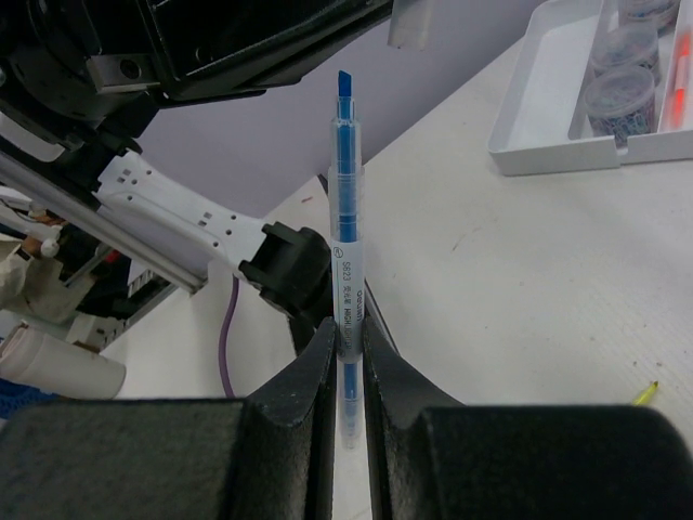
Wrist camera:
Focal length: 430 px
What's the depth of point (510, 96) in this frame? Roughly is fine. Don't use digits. Five hundred thirty-six millimetres
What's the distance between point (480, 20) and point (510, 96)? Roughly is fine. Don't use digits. One hundred ninety-one millimetres
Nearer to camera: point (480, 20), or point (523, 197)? Point (523, 197)
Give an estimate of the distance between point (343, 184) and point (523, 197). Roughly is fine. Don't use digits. Four hundred thirteen millimetres
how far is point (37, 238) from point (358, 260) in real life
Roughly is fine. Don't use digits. One thousand five hundred twenty-four millimetres
